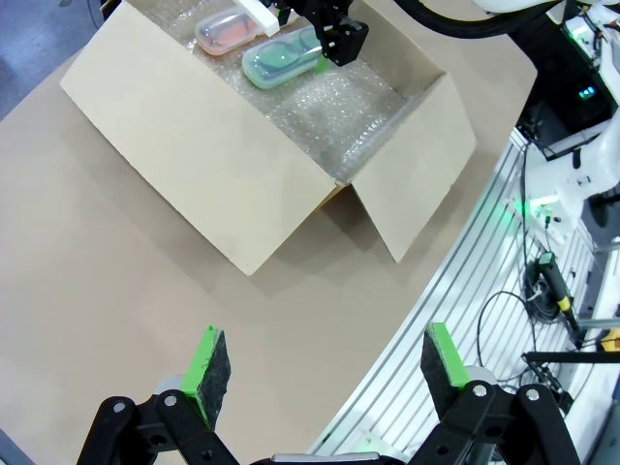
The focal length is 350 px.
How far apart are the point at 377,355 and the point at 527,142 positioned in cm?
75.5

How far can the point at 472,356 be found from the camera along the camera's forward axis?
2.104ft

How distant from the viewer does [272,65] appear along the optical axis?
16.65 inches

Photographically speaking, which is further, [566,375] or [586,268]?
[586,268]

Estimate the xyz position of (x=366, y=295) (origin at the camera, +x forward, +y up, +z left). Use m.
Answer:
(0.438, -0.074, -0.073)

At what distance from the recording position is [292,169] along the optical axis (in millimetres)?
339

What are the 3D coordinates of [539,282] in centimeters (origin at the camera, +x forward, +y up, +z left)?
(71.2, -10.7, -55.0)

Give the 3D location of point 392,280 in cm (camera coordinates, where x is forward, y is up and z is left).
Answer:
(45.3, -5.6, -11.0)

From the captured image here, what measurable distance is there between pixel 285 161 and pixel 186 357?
9.45 inches

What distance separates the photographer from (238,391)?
0.37m

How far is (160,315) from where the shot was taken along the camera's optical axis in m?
0.36

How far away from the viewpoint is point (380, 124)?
47.4 cm

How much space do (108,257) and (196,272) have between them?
10.6 cm

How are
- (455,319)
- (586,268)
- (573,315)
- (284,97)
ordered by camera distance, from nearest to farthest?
(284,97) → (455,319) → (573,315) → (586,268)

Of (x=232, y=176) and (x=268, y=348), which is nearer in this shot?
(x=232, y=176)

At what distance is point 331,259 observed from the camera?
0.43 meters

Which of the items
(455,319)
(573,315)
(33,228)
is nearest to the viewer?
(33,228)

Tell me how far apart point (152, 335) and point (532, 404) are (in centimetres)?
37.1

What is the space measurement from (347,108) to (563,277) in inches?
30.08

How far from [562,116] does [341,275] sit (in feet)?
8.42

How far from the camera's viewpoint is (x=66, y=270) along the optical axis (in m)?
0.34

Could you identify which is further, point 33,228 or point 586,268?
point 586,268

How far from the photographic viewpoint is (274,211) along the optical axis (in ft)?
1.14
